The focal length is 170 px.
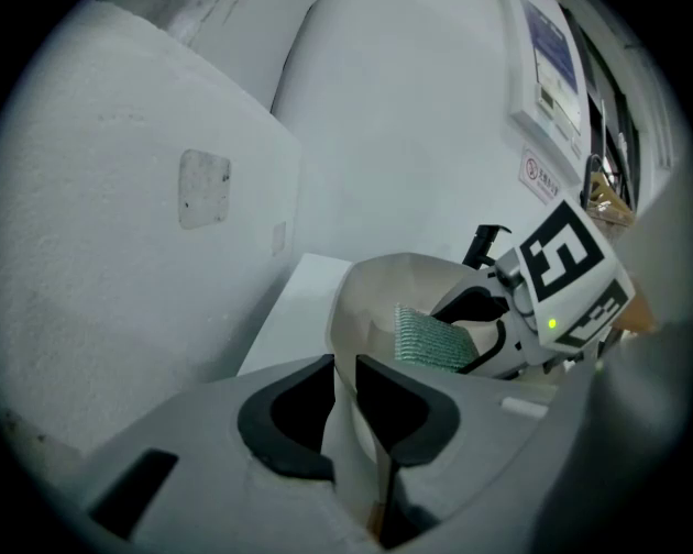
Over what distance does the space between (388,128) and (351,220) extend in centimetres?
21.7

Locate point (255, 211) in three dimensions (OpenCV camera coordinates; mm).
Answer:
(-113, -82, 184)

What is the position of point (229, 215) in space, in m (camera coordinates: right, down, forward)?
(-0.115, -0.060, 0.138)

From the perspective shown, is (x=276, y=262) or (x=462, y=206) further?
(x=462, y=206)

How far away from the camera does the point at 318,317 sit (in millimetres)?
211

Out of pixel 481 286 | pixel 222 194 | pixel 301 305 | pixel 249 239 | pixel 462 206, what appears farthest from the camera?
pixel 462 206

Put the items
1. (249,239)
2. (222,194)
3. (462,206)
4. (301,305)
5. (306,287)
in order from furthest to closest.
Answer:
(462,206), (306,287), (301,305), (249,239), (222,194)

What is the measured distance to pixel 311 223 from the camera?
0.342 metres

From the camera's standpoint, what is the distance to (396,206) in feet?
1.091

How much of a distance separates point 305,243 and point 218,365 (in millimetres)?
280

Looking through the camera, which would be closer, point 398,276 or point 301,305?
point 301,305

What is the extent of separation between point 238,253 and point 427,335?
230 mm

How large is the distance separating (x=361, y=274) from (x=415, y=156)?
0.292 metres

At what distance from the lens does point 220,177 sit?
0.111 meters

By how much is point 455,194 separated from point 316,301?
38.5 cm

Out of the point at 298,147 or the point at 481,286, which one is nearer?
the point at 481,286

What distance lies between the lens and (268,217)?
0.221m

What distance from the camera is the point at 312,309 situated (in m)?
0.220

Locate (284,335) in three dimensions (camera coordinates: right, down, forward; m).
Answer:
(-0.070, 0.066, 0.175)

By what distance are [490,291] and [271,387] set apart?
0.197 metres

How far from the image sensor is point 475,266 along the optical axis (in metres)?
0.293

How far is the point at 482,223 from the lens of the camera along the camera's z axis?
347 mm

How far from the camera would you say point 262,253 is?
0.737ft
